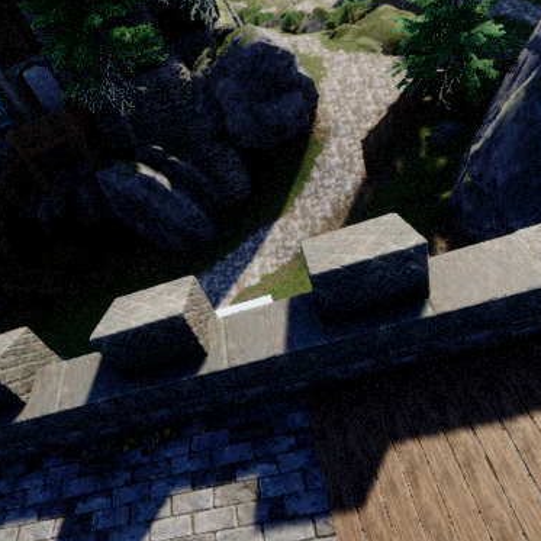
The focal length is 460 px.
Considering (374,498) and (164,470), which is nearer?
(374,498)

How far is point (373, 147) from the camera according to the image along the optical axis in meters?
24.3

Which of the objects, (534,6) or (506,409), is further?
(534,6)

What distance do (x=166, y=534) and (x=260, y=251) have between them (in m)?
19.0

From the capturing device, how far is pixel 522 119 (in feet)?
59.8

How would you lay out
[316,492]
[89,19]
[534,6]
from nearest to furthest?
[316,492] < [89,19] < [534,6]

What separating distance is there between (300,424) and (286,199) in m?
20.2

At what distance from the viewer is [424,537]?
5.29 metres

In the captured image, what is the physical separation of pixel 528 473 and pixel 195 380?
402cm

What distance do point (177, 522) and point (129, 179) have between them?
18.7m

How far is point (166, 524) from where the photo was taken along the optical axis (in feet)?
19.6

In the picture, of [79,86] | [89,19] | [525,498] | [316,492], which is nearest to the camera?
[525,498]

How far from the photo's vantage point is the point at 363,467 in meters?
5.93

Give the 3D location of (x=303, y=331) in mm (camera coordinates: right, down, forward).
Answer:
(395, 828, 6329)

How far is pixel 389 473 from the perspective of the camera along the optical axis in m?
5.82

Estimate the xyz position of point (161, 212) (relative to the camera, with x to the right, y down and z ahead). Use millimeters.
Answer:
(-5776, -2984, 23593)

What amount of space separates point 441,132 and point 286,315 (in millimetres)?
21986

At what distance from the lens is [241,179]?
88.3ft

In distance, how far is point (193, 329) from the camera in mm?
6053

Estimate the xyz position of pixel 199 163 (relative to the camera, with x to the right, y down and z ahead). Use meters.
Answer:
(-4.09, -5.88, 25.49)

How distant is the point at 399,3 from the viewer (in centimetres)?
3921

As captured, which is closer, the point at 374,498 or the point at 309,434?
the point at 374,498

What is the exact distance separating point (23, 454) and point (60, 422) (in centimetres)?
131
